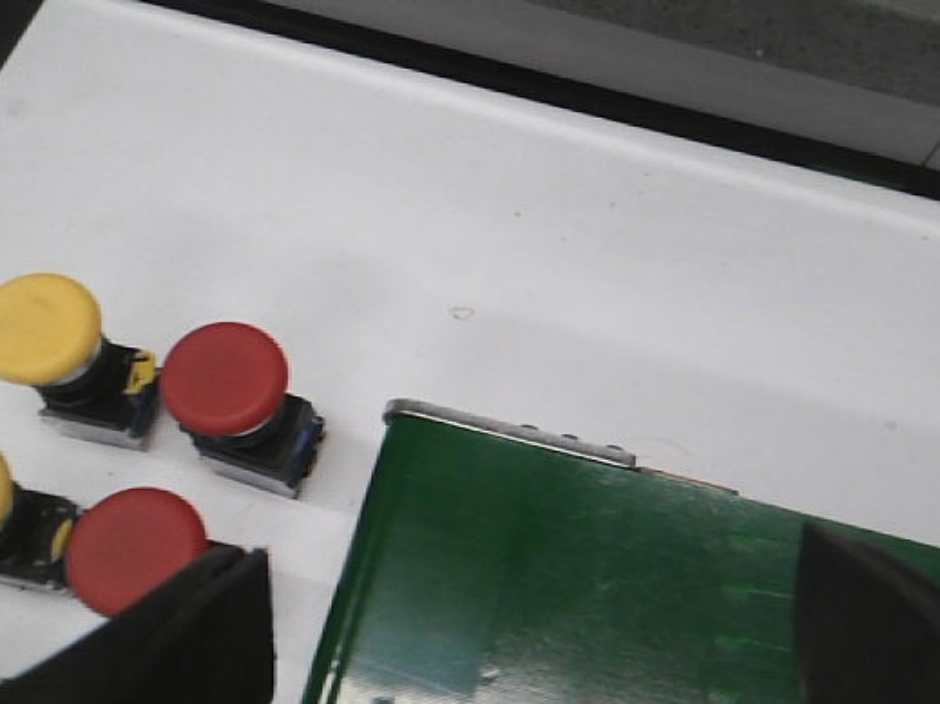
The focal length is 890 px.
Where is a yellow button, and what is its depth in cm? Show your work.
Pixel: (40, 324)
Opposite edges: (37, 274), (37, 384)
Size in pixels = 384 - 274 = 110 px
Actual size ≈ 3.6 cm
Distance from the camera = focal length × actual size / size in pixels = 890 × 3.6 / 110 = 29.1 cm
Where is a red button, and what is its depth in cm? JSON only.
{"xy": [140, 534], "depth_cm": 25.1}
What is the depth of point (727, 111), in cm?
40.1
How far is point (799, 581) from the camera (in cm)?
11.7
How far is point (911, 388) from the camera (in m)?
0.37
